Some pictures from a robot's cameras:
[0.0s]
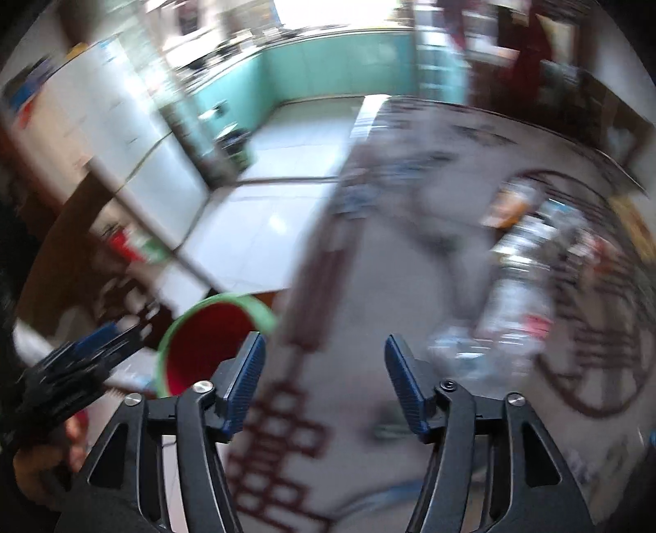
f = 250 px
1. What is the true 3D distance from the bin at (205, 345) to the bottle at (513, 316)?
20.2 in
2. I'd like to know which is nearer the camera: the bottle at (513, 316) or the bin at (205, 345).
The bottle
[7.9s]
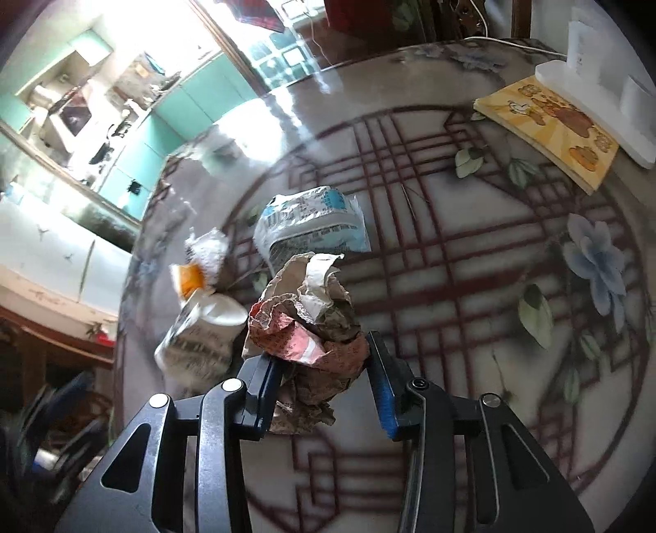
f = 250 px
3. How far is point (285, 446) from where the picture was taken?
5.9 in
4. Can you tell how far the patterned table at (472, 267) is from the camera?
5.8 in
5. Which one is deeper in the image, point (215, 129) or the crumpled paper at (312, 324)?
Point (215, 129)
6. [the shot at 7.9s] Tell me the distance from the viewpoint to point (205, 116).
79.3 in
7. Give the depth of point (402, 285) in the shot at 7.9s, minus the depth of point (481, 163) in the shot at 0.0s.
-6.9 in
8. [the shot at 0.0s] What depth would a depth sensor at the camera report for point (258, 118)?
82.3 in
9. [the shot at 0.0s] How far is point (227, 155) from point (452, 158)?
63.1 in
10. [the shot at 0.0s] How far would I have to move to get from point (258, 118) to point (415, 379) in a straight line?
102.6 in
